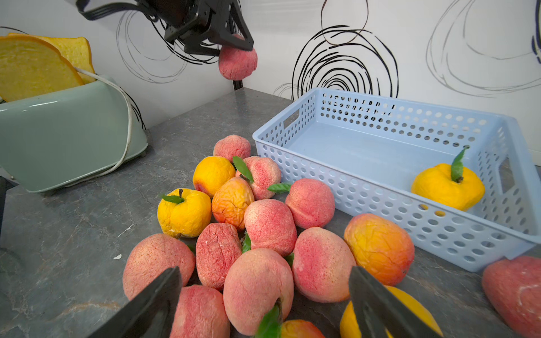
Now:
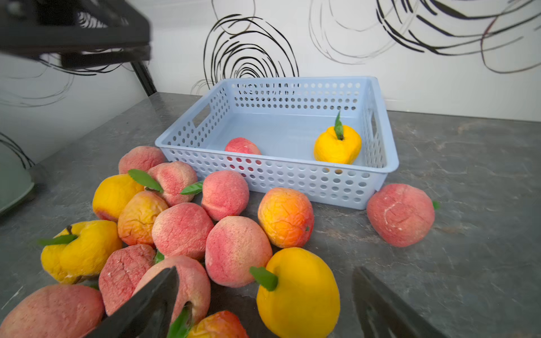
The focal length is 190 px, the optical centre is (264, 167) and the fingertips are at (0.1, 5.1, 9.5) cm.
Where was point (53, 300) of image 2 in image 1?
[167, 248]
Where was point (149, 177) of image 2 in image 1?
[245, 166]
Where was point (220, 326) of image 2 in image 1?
[310, 336]
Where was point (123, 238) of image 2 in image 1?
[215, 213]
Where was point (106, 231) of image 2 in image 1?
[205, 203]
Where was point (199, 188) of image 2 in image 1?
[285, 189]
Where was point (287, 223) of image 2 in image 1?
[386, 257]
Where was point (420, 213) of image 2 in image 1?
out of view
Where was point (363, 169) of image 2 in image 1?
[499, 228]
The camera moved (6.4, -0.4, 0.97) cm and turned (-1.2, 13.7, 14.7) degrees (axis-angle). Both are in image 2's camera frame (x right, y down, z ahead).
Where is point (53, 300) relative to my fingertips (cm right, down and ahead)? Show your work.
Same point in image 1: (167, 248)
Lens distortion: small
With the camera's turn undone = (167, 248) rotated by (1.2, -13.7, -14.7) degrees = (131, 287)
Disparity in x = 131 - 53 = 78 px
Pixels from centre = 131 - 264 = -133 px
Depth = (focal length * move right - pixels from centre * move ahead) / disparity = (190 * 6.4 - (-133) * 0.97) / 78 = (1216 - (-129.01)) / 78 = 1345.01 / 78 = 17.2 cm
Right of the camera ≈ -19.3 cm
Down from the camera ≈ 11.3 cm
From the fingertips = (right, down, depth) - fingertips = (-19.3, 11.3, 17.2) - (0.1, 5.1, 9.5) = (-19.4, 6.2, 7.7) cm
Between the fingers? no
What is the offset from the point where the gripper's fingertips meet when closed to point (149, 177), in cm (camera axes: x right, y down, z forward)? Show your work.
Same point in image 1: (245, 166)
Lens distortion: small
With the camera's turn undone = (245, 166) rotated by (1.2, -13.7, -14.7) degrees = (197, 173)
Disparity in x = 197 - 149 = 48 px
Pixels from centre = 197 - 264 = -67 px
Depth = (focal length * move right - pixels from centre * move ahead) / disparity = (190 * 6.4 - (-67) * 0.97) / 48 = (1216 - (-64.99)) / 48 = 1280.99 / 48 = 26.7 cm
Right of the camera ≈ -16.3 cm
Down from the camera ≈ 1.2 cm
From the fingertips = (right, down, depth) - fingertips = (-16.3, 1.2, 26.7) - (0.1, 5.1, 9.5) = (-16.4, -3.9, 17.2) cm
Between the fingers? no
